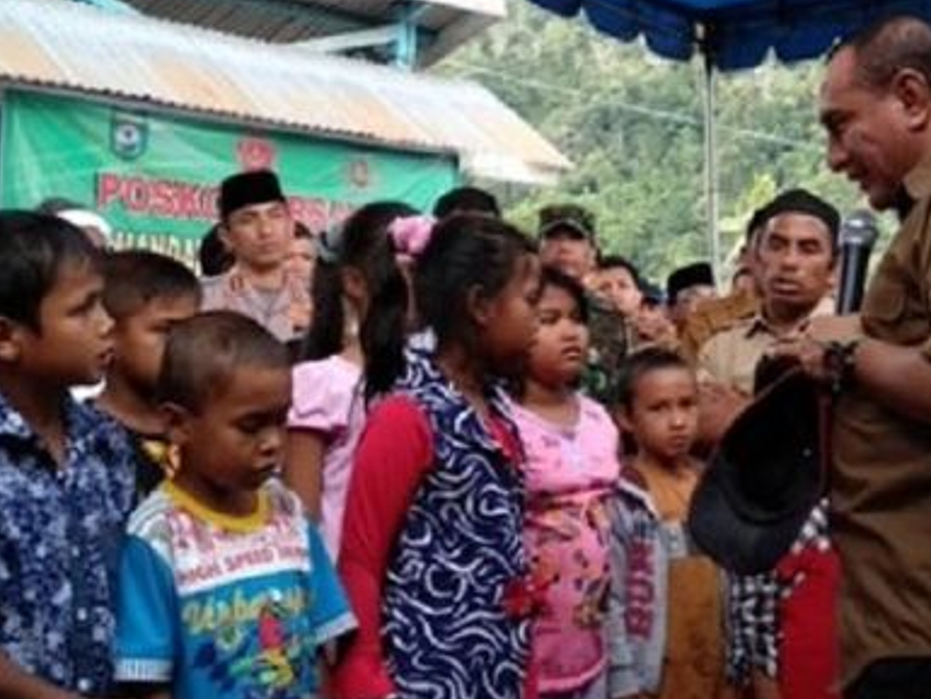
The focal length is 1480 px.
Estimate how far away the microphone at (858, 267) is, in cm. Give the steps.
Edges: (863, 209), (850, 312)
Real size across the view ≈ 18.5 cm
Size in pixels = √((863 − 850)² + (312 − 209)²) = 104 px
Depth = focal length × real size ÷ size in pixels = 1480 × 18.5 ÷ 104 = 263.3 cm
